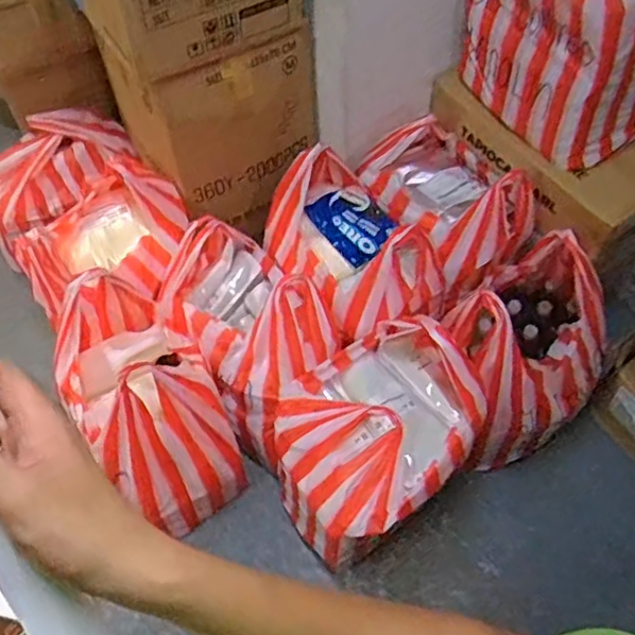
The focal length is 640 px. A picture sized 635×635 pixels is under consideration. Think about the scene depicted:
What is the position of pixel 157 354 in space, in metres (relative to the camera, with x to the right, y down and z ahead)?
(-0.339, 0.077, 1.359)

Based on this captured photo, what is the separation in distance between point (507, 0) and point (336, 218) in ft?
1.81

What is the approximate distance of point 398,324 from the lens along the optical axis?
126.9 cm

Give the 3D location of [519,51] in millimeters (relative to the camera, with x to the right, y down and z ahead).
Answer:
(407, -536, 1284)

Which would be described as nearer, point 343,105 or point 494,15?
point 494,15

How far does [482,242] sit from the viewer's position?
4.614 ft

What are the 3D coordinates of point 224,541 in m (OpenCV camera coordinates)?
(-0.214, 0.513, 1.489)

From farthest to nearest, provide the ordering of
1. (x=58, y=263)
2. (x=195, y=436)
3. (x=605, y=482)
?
(x=605, y=482) → (x=58, y=263) → (x=195, y=436)

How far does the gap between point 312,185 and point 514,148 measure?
1.521 feet

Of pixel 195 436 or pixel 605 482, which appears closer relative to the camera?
pixel 195 436

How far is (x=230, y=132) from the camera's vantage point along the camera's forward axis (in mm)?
1454

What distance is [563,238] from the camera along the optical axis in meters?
1.26

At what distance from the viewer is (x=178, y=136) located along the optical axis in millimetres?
1389

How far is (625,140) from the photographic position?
1.35 m

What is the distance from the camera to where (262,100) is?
1432 mm

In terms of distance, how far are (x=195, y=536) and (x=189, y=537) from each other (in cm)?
1.4

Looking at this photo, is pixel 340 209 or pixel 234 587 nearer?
pixel 234 587

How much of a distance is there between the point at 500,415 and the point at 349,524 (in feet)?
1.34

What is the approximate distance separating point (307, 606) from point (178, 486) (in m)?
1.03

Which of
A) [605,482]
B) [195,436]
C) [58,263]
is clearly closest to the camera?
[195,436]

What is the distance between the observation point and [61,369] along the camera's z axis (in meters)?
1.35

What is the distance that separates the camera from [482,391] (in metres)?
1.22

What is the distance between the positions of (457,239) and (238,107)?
569 millimetres
